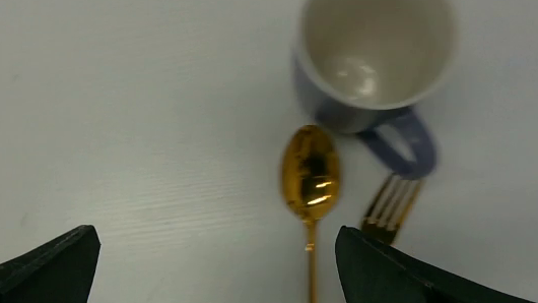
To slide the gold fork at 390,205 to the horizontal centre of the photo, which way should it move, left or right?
left

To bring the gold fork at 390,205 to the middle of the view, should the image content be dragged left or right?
left

